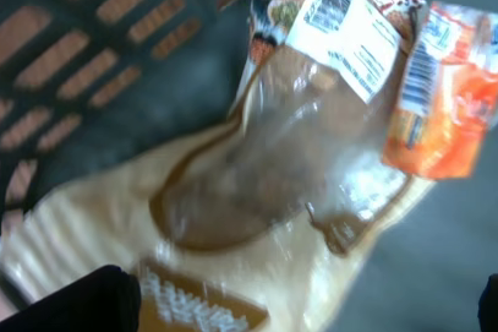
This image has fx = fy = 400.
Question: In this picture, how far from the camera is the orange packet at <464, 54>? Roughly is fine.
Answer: 16cm

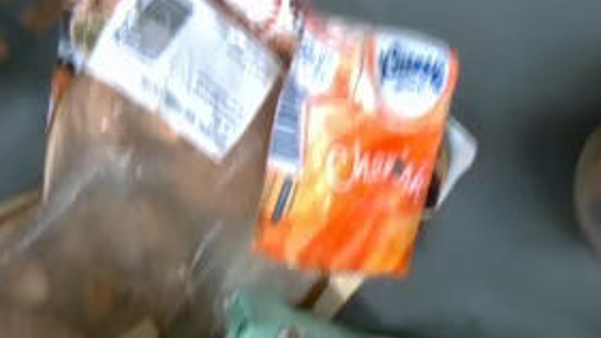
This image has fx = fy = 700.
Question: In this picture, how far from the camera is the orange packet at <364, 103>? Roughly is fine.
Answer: 20cm

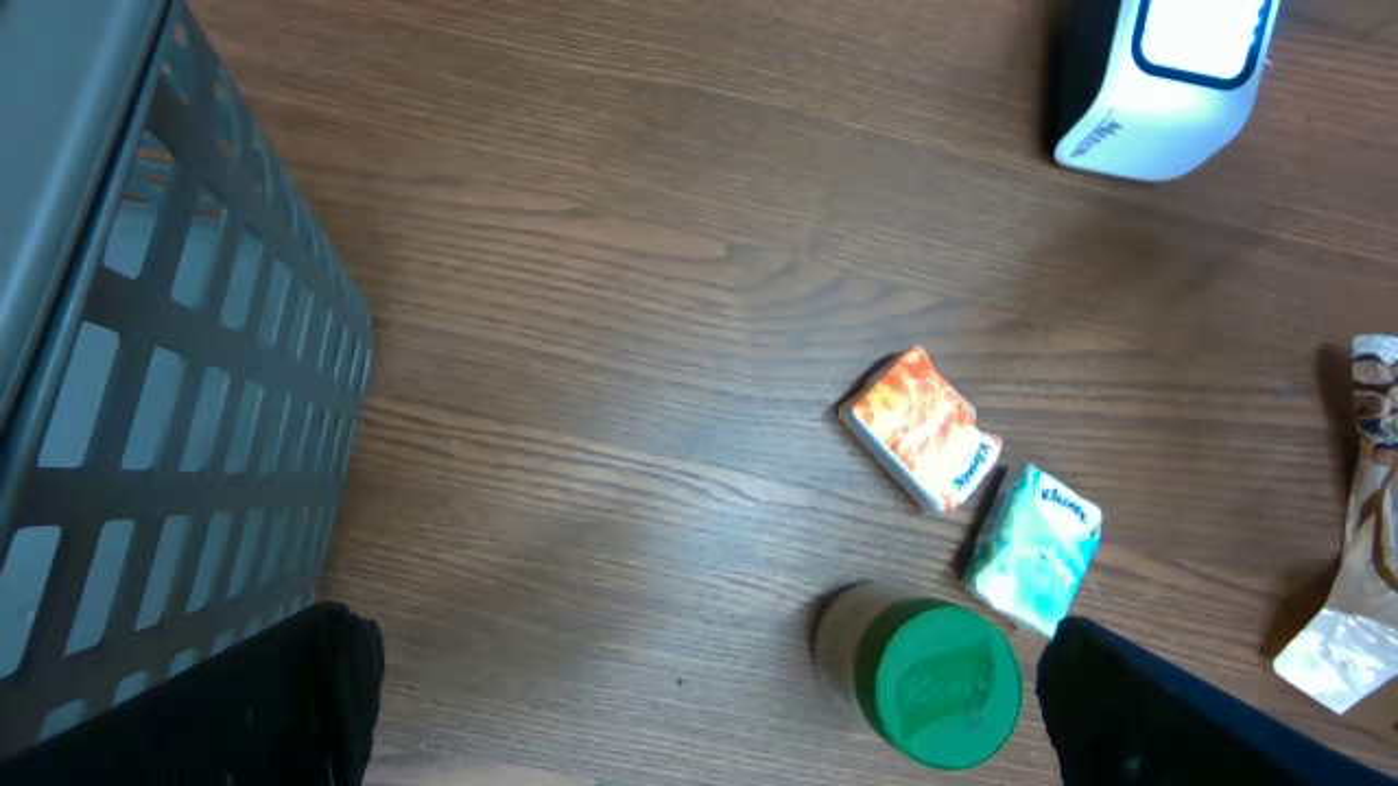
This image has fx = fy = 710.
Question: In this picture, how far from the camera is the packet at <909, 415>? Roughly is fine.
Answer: 36cm

